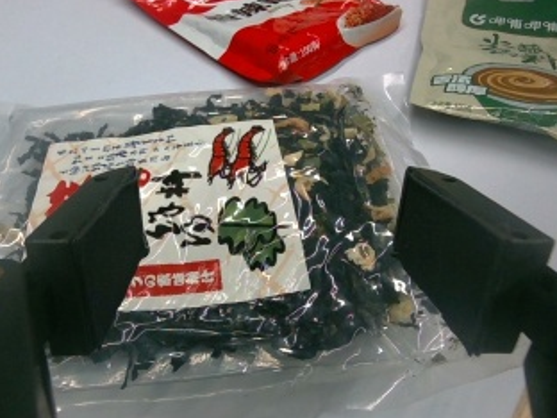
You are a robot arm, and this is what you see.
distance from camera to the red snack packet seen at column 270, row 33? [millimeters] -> Maybe 266 mm.
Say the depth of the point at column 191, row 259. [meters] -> That's 0.16 m.
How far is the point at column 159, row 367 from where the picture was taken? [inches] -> 6 in.
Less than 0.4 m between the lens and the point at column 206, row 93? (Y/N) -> Y
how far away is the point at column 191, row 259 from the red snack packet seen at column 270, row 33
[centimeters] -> approx 18 cm
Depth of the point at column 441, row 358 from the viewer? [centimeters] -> Maybe 15 cm.
